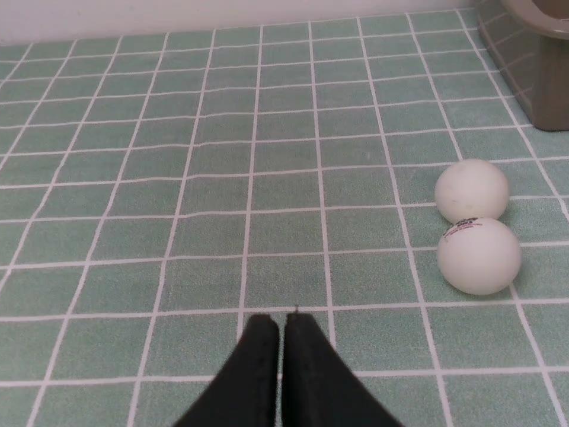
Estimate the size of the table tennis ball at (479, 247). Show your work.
Physical span ≈ 3.8 cm
Edges: (479, 218), (479, 295)
Span in pixels = 295 - 218 = 77 px
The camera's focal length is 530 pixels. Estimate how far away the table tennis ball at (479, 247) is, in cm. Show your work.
Depth = focal length · physical span / span in pixels = 530 · 3.8 / 77 = 26.2 cm
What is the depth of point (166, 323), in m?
0.29
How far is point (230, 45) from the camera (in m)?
0.53
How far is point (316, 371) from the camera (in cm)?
8.9
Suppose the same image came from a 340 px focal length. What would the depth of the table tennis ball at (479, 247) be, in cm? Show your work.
Depth = focal length · physical span / span in pixels = 340 · 3.8 / 77 = 16.8 cm
